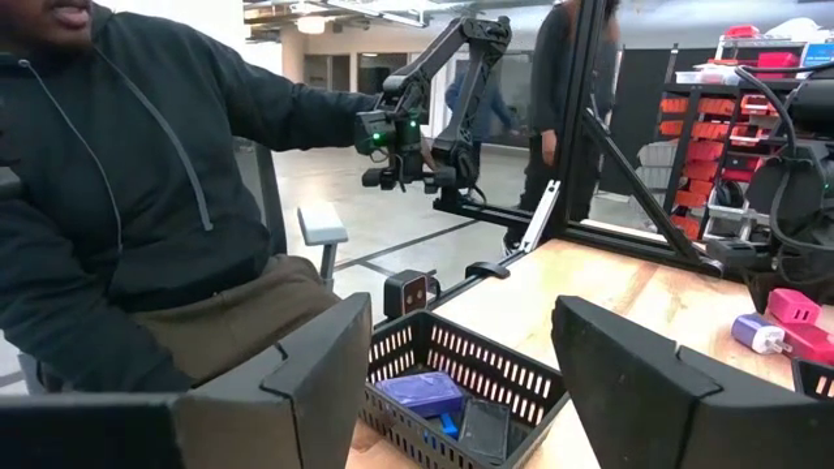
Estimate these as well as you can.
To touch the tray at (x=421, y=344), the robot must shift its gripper 1 cm left, 17 cm down and 23 cm forward.
